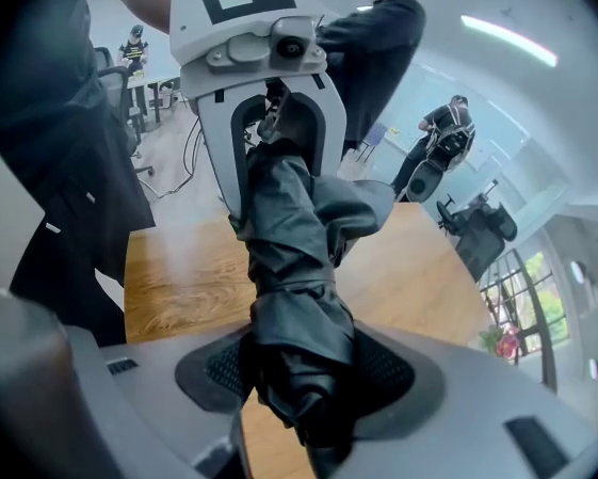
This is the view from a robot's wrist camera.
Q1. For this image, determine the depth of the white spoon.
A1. No white spoon in view, so I can't say.

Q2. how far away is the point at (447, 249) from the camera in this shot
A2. The estimated depth of the point at (447, 249) from the camera is 0.492 metres.

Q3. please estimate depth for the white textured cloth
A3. I'd need a view that shows the white textured cloth, and this one doesn't.

